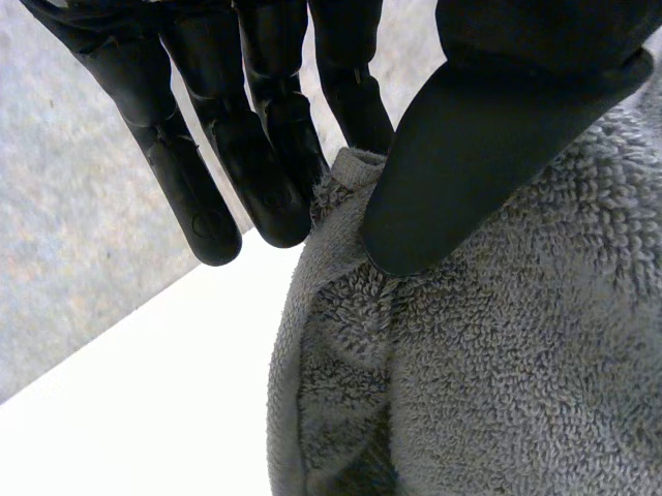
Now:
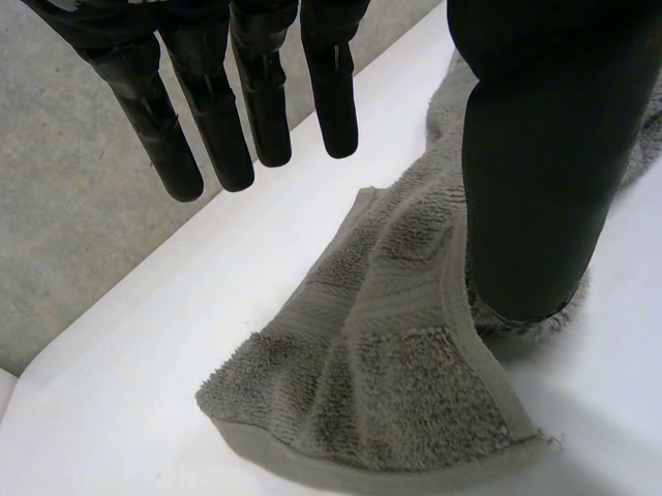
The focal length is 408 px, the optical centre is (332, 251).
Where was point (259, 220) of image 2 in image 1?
[199, 336]
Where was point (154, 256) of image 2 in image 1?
[97, 345]
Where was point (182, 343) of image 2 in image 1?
[103, 469]
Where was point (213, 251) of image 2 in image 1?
[153, 360]
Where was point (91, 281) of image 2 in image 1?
[28, 364]
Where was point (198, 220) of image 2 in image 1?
[146, 313]
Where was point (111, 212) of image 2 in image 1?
[60, 298]
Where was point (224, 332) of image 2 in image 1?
[144, 467]
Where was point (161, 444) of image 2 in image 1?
out of view
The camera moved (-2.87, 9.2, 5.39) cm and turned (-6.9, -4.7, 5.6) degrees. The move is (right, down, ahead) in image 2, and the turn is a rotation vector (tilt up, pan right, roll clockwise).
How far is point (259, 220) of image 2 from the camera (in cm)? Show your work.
Same point in image 1: (199, 336)
Lens distortion: small
Without the rotation = (199, 336) rotated by (6.9, 4.7, -5.6) degrees = (243, 295)
Shift in y = 295 − 220 = 75 px
Pixels from centre = 295 − 251 = 44 px
Depth = (focal length × move down − pixels from centre × move ahead) / shift = (408 × 9.2 − 44 × 5.39) / 75 = (3753.6 − 237.16) / 75 = 3516.44 / 75 = 46.9 cm
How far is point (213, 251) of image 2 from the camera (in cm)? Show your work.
Same point in image 1: (153, 360)
Lens distortion: small
Without the rotation = (153, 360) rotated by (6.9, 4.7, -5.6) degrees = (204, 321)
Shift in y = 321 − 251 = 70 px
Pixels from centre = 321 − 251 = 70 px
Depth = (focal length × move down − pixels from centre × move ahead) / shift = (408 × 9.2 − 70 × 5.39) / 70 = (3753.6 − 377.3) / 70 = 3376.3 / 70 = 48.2 cm
